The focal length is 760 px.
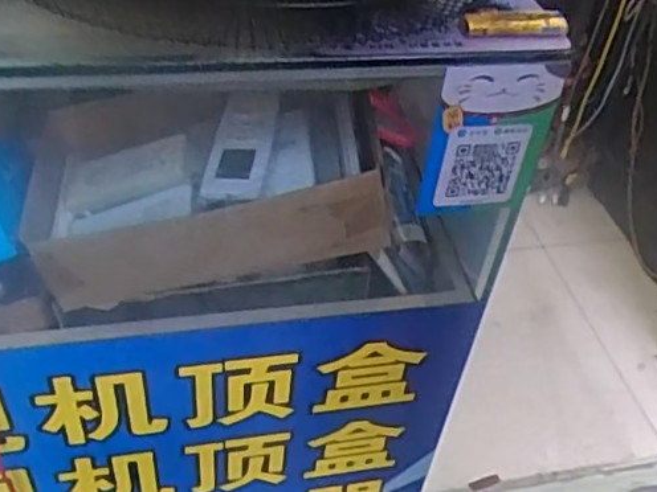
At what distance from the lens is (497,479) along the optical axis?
1341mm

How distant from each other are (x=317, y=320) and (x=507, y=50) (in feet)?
1.04

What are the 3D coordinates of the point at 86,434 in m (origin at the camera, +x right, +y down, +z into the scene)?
(-0.259, 0.202, 0.812)

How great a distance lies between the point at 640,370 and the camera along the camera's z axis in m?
1.61

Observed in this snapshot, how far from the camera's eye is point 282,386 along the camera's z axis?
2.692 feet

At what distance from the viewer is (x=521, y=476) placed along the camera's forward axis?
1353 mm

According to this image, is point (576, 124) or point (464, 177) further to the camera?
point (576, 124)

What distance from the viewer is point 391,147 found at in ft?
2.86

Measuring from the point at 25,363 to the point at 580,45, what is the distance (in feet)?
4.96

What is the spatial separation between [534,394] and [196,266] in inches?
40.80

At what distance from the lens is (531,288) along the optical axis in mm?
1808

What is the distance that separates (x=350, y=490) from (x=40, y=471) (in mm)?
410

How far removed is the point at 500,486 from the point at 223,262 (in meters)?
0.85

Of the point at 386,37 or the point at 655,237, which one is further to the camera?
the point at 655,237

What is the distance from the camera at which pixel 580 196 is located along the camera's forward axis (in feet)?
7.00

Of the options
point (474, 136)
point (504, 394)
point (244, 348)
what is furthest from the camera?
point (504, 394)

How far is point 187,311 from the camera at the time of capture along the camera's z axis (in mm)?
737

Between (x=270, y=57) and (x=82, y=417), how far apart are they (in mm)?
456

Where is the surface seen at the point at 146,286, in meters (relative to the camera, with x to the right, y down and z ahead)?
(-0.168, 0.037, 0.700)

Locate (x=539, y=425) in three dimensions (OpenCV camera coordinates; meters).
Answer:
(0.410, 0.348, 1.459)

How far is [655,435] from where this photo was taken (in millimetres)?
1456

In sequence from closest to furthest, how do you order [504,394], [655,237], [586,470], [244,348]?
[244,348] → [586,470] → [504,394] → [655,237]

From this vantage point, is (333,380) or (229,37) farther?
(333,380)
